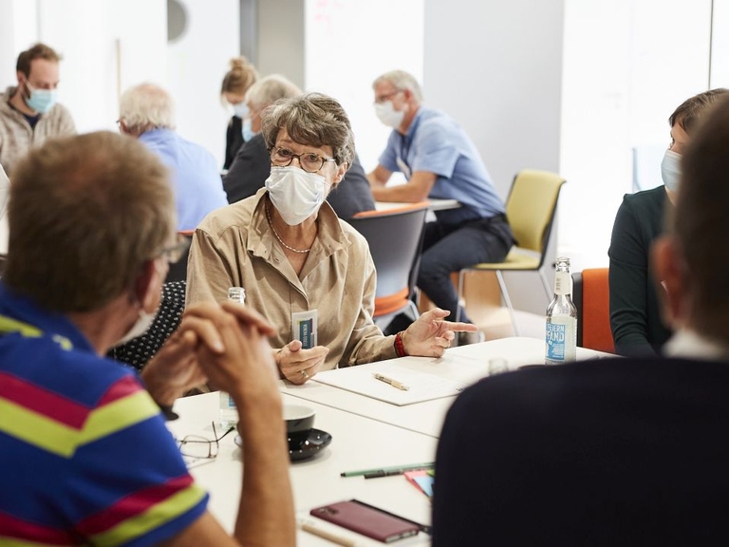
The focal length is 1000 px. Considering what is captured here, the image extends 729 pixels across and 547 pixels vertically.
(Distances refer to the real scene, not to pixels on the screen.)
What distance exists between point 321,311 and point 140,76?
649 centimetres

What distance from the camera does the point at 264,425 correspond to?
4.15 feet

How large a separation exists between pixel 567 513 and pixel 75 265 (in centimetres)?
58

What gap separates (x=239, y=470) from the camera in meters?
1.71

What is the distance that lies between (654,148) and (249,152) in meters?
2.65

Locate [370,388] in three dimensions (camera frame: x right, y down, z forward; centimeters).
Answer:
(1, 26, 225)

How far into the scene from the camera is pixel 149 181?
1.12 metres

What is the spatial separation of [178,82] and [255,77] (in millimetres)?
2089

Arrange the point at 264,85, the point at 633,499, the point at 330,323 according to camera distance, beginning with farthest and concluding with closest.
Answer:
the point at 264,85 → the point at 330,323 → the point at 633,499

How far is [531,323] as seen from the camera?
624cm

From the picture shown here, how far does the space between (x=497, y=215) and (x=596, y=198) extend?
0.88m

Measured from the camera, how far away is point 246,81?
22.9 ft

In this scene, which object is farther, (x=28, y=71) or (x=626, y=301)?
(x=28, y=71)

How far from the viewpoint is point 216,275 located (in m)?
2.50

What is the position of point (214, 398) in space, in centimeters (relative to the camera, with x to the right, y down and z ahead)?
(-32, 27, 216)

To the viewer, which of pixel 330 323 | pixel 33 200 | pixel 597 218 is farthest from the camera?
pixel 597 218

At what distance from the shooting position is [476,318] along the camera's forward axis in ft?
20.5

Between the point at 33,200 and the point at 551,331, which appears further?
the point at 551,331

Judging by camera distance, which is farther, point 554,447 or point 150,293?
point 150,293

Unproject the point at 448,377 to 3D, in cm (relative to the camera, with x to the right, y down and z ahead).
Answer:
(20, 25, 237)

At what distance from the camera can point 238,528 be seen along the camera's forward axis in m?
1.23

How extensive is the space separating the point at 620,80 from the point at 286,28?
13.2 ft

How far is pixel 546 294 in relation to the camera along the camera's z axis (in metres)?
6.24
